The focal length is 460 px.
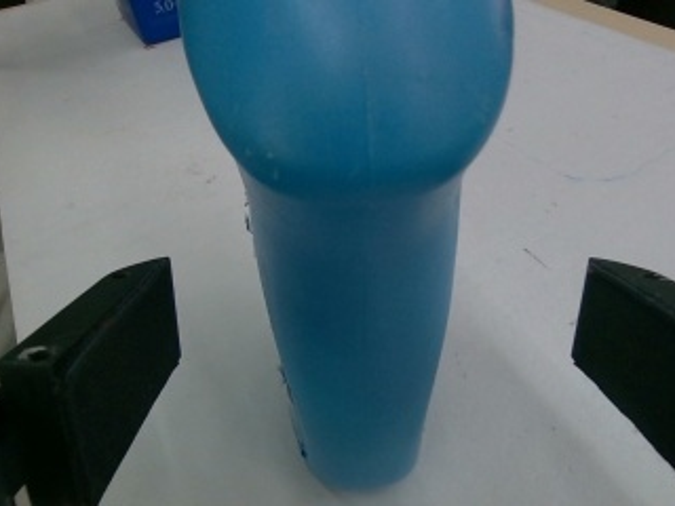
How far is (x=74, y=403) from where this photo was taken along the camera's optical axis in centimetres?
6.2

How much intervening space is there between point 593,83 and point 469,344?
0.263 meters

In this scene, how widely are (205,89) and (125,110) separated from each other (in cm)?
33.7

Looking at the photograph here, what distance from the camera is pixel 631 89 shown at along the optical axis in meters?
0.340

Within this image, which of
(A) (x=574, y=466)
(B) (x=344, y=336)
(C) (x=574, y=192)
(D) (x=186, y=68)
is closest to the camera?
(B) (x=344, y=336)

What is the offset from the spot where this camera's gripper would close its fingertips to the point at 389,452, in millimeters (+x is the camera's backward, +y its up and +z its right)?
(-21, -52, 7)

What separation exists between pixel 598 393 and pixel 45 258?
281 millimetres

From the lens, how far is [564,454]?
0.170 metres

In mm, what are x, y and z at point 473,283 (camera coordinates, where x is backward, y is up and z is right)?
(-225, -15, 67)

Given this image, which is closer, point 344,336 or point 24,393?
point 24,393

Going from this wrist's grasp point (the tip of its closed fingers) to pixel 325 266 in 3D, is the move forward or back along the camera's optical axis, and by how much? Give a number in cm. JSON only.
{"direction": "back", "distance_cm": 3.6}

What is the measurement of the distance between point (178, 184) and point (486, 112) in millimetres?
259

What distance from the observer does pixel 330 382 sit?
0.104m

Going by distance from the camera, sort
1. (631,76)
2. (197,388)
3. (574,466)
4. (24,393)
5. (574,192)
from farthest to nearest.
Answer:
(631,76), (574,192), (197,388), (574,466), (24,393)

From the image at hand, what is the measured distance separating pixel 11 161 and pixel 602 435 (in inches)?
15.15

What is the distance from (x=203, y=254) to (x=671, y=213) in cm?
25.7

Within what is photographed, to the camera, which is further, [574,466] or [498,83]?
[574,466]

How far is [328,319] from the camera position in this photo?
0.087 metres

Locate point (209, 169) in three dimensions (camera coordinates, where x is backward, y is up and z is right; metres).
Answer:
(-0.298, 0.054, -0.083)

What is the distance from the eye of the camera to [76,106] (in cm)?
36.5

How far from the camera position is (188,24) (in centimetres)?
6.6

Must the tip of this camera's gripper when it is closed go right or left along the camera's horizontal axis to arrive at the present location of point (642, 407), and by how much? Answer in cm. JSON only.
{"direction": "right", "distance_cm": 4.7}

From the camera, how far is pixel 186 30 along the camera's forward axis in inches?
2.62

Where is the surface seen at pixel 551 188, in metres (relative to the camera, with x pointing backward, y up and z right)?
(-0.270, 0.038, 0.126)

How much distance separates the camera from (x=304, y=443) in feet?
0.488

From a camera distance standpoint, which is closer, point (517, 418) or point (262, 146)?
point (262, 146)

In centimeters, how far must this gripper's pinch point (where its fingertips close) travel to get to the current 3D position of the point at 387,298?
2.9
